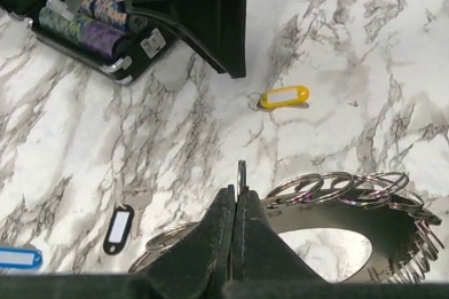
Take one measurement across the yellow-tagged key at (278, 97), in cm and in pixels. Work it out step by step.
Actual size ≈ 4.8 cm
Edge pixels: (261, 101), (308, 92)
Size in the image = sqrt((308 - 261)^2 + (101 - 92)^2) = 48 px
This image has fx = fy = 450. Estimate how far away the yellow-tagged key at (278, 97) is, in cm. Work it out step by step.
Distance from the camera = focal length * actual size / size in the image = 450 * 4.8 / 48 = 45.0 cm
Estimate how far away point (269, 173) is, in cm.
40.7
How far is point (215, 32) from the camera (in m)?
0.39
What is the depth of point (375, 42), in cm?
46.3
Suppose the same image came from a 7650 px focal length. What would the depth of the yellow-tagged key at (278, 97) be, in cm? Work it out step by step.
Distance from the camera = focal length * actual size / size in the image = 7650 * 4.8 / 48 = 765.0 cm
